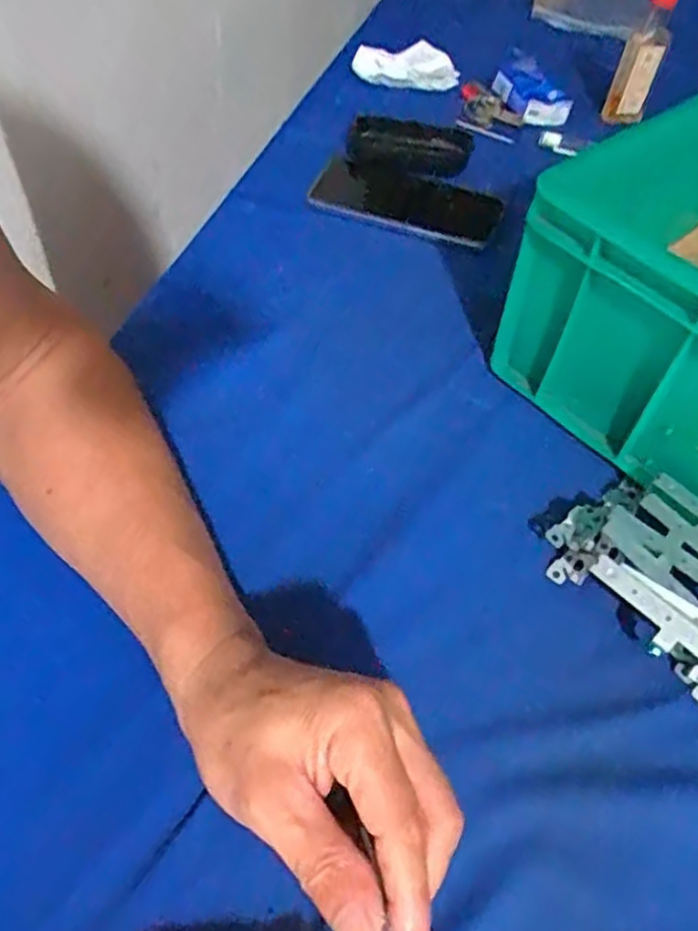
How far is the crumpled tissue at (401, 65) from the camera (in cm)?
70.5
